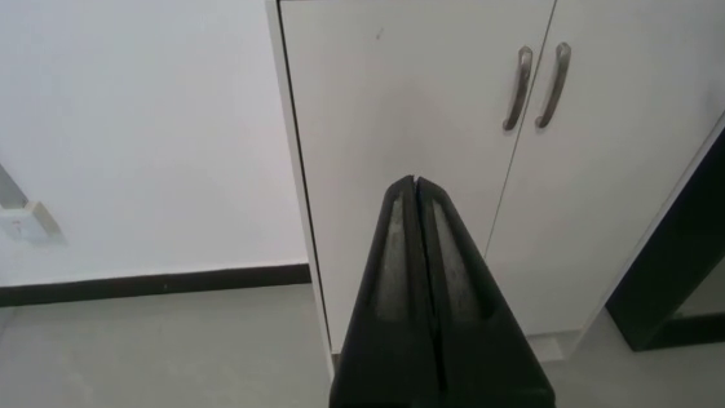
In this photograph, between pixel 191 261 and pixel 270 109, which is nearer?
pixel 270 109

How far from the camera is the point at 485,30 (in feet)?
1.411

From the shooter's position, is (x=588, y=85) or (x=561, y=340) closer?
(x=588, y=85)

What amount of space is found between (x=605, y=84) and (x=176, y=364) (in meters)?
1.063

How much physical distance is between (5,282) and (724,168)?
1612 mm

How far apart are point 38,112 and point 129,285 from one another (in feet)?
1.637

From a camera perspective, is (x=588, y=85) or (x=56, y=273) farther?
(x=56, y=273)

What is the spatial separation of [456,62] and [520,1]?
0.083 m

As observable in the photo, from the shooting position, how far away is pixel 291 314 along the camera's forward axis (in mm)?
1116

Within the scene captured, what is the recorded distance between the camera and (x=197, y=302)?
3.744ft

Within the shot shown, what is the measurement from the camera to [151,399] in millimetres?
981

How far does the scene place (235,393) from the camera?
987 mm

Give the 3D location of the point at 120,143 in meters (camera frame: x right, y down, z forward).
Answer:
(-0.480, -0.119, 0.853)

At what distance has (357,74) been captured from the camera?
0.446 meters

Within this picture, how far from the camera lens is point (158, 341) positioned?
3.513 ft

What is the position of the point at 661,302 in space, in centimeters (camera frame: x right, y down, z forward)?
(66.6, 22.1, 90.8)

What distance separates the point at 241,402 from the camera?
38.37 inches

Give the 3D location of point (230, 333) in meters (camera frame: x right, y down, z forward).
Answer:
(-0.337, 0.331, 1.084)

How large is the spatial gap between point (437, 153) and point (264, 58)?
0.394m

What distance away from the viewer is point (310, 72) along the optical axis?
1.435 ft

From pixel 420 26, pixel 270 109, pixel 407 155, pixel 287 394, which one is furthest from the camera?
pixel 287 394

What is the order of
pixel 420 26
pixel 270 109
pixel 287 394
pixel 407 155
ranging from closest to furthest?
pixel 420 26 → pixel 407 155 → pixel 270 109 → pixel 287 394

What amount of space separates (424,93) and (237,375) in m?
0.847
